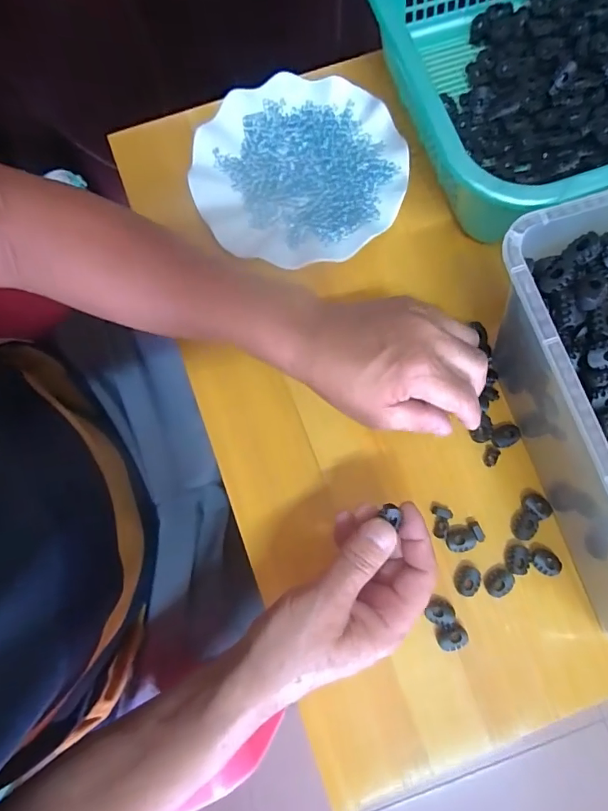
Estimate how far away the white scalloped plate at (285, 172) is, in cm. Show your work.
Endpoints: (188, 171), (409, 171)
Physical span ≈ 19.5 cm
Span in pixels = 409 − 188 = 221 px
Focal length ≈ 470 px
Depth = focal length × physical span ÷ span in pixels = 470 × 19.5 ÷ 221 = 41.5 cm
